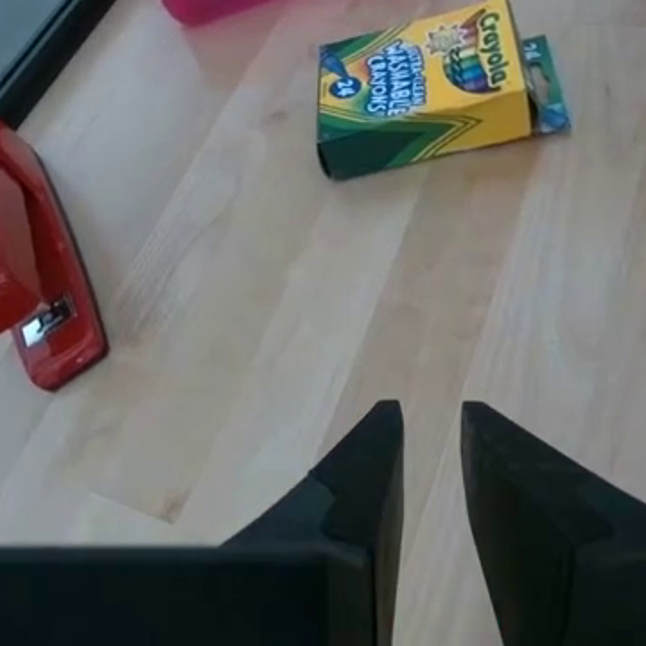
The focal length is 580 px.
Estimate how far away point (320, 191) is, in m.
0.290
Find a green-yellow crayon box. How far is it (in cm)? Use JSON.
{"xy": [433, 88], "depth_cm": 26.7}
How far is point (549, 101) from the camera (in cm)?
27.3
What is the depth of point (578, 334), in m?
0.220
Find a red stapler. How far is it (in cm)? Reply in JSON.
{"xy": [13, 279], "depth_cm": 24.4}
